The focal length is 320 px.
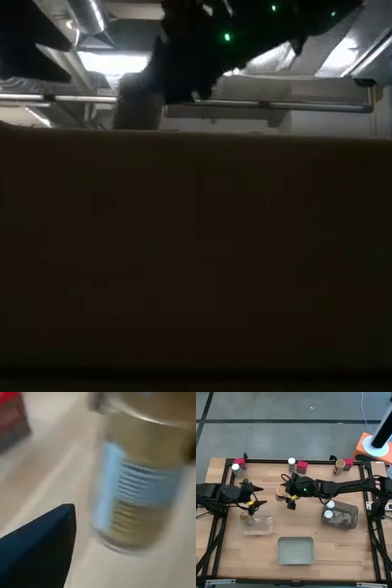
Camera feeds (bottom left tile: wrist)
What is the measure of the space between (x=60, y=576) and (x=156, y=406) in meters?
0.100

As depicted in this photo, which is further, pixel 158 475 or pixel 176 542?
pixel 176 542

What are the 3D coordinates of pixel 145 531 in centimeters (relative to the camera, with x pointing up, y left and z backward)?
(-2.6, -3.0, -20.2)

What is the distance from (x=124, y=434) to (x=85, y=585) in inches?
8.26

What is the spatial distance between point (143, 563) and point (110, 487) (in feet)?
0.576

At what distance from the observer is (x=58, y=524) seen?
91 millimetres

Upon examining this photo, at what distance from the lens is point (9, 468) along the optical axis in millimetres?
433

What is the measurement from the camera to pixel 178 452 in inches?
6.24

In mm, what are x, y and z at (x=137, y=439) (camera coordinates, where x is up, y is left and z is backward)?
(25, -20, -157)

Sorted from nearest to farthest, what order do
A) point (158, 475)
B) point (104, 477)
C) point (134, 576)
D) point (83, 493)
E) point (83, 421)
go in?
1. point (158, 475)
2. point (104, 477)
3. point (134, 576)
4. point (83, 493)
5. point (83, 421)

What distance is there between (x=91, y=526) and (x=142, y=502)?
0.193m

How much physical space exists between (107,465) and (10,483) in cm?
26.0

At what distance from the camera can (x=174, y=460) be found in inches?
6.35

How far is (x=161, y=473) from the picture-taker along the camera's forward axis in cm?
16.7

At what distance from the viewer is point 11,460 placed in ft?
1.450

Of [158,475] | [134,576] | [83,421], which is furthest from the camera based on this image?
[83,421]

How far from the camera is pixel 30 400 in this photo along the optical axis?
20.74 inches

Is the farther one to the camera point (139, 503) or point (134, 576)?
point (134, 576)

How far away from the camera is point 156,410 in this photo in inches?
6.10

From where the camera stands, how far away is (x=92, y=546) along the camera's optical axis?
35.6cm

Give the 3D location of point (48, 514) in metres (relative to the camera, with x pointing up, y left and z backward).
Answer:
(-0.007, 0.014, -0.099)

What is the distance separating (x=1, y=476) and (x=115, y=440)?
0.289 meters

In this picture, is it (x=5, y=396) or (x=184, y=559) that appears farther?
(x=5, y=396)
